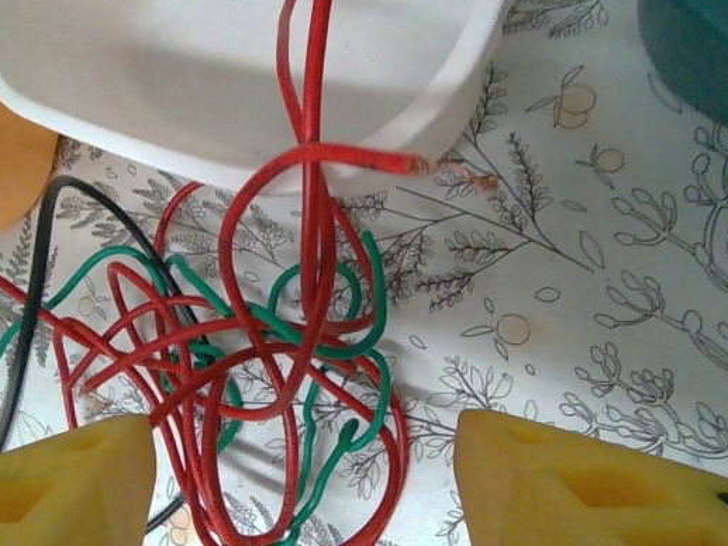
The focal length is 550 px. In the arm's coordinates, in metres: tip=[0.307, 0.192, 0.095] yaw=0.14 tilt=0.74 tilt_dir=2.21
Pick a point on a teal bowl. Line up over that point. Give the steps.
Teal bowl: at (690, 11)
Going straight down, the gripper lands at: (410, 394)
Error right in the image ≈ 0.068 m
Error up in the image ≈ 0.072 m
Image right, in the arm's axes = (cos(yaw), sin(yaw)) = (cos(0.14), sin(0.14)) = (0.990, 0.140)
Image up, in the arm's axes = (-sin(yaw), cos(yaw)) = (-0.140, 0.990)
Move = error right × image right + error up × image up = 0.068 × (0.990, 0.140) + 0.072 × (-0.140, 0.990) = (0.057, 0.081) m
New position = tip + move = (0.307, 0.192) + (0.057, 0.081) = (0.364, 0.273) m
Length of the move = √(0.057² + 0.081²) = 0.099 m
Lined up already (within 0.02 m)? 0.099 ≥ 0.02, so no
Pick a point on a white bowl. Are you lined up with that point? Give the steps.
White bowl: at (123, 9)
Going straight down, the gripper lands at: (410, 394)
Error right in the image ≈ -0.101 m
Error up in the image ≈ 0.144 m
Image right, in the arm's axes = (cos(yaw), sin(yaw)) = (cos(0.14), sin(0.14)) = (0.990, 0.140)
Image up, in the arm's axes = (-sin(yaw), cos(yaw)) = (-0.140, 0.990)
Move = error right × image right + error up × image up = -0.101 × (0.990, 0.140) + 0.144 × (-0.140, 0.990) = (-0.120, 0.128) m
New position = tip + move = (0.307, 0.192) + (-0.120, 0.128) = (0.187, 0.320) m
Length of the move = √((-0.120)² + 0.128²) = 0.175 m
Lined up (within 0.02 m)? 0.175 ≥ 0.02, so no
